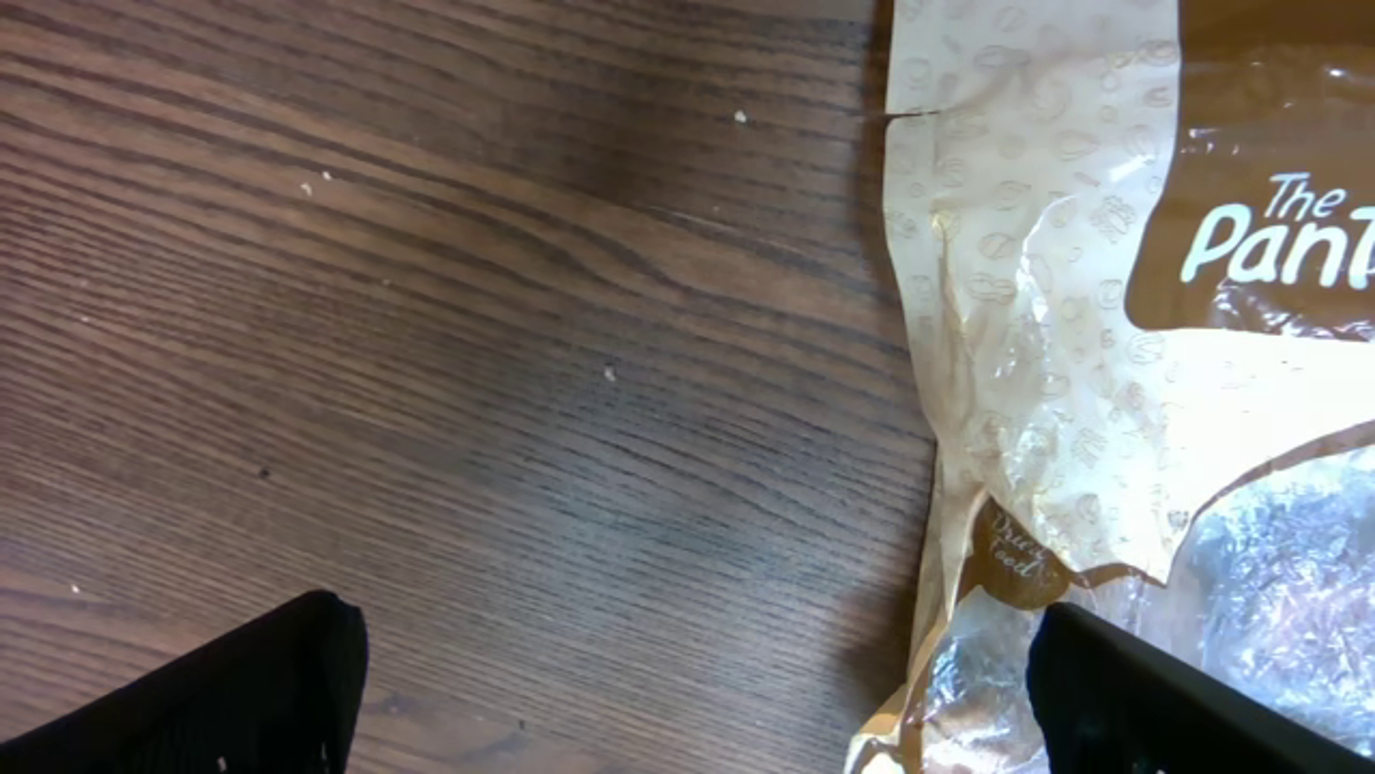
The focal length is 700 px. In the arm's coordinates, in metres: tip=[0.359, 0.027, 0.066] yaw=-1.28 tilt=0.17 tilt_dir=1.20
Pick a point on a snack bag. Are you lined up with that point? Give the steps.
Snack bag: pixel (1129, 181)
Spot straight below the gripper: (728, 425)
Gap right in the picture ≈ 0.065 m
Gap up in the picture ≈ 0.058 m
Picture right, in the arm's axes = (cos(yaw), sin(yaw)) = (cos(-1.28), sin(-1.28)) = (0.287, -0.958)
Picture up, in the arm's axes = (-sin(yaw), cos(yaw)) = (0.958, 0.287)
Move = gap right × picture right + gap up × picture up = 0.065 × (0.287, -0.958) + 0.058 × (0.958, 0.287) = (0.074, -0.046) m
Target = tip + move = (0.359, 0.027) + (0.074, -0.046) = (0.433, -0.019) m
Length of the move = √(0.074² + (-0.046)²) = 0.087 m
Lined up (within 0.02 m)? 0.087 ≥ 0.02, so no
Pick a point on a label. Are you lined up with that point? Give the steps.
Label: pixel (1253, 265)
Spot straight below the gripper: (728, 425)
Gap right in the picture ≈ 0.088 m
Gap up in the picture ≈ 0.045 m
Picture right, in the arm's axes = (cos(yaw), sin(yaw)) = (cos(-1.28), sin(-1.28)) = (0.287, -0.958)
Picture up, in the arm's axes = (-sin(yaw), cos(yaw)) = (0.958, 0.287)
Move = gap right × picture right + gap up × picture up = 0.088 × (0.287, -0.958) + 0.045 × (0.958, 0.287) = (0.068, -0.071) m
Target = tip + move = (0.359, 0.027) + (0.068, -0.071) = (0.427, -0.044) m
Length of the move = √(0.068² + (-0.071)²) = 0.098 m
Lined up (within 0.02 m)? 0.098 ≥ 0.02, so no
